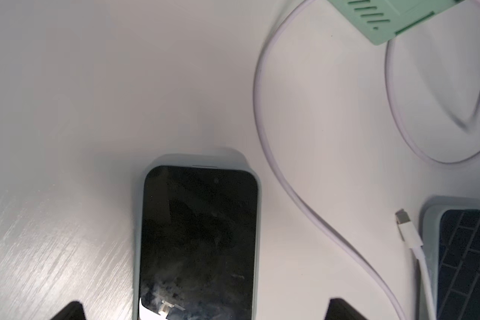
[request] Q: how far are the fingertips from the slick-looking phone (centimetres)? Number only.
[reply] 5.6
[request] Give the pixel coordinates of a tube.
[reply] not in this picture
